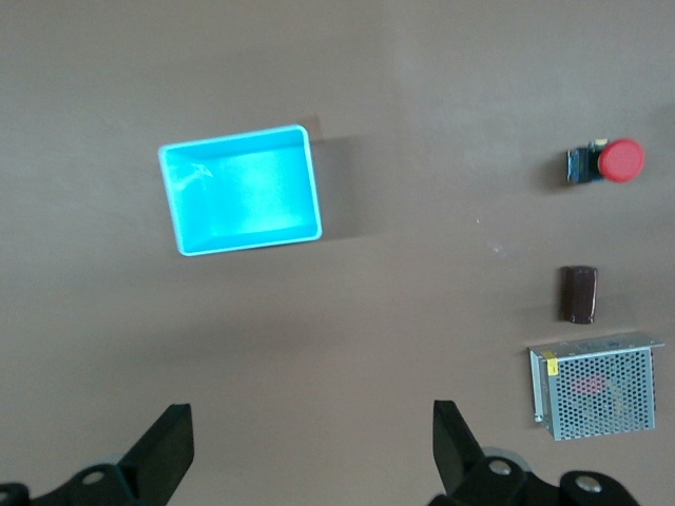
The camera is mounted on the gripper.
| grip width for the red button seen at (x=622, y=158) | 4.0 cm. |
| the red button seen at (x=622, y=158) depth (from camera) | 36.6 cm. |
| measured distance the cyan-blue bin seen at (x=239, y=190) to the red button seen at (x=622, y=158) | 38.2 cm. |
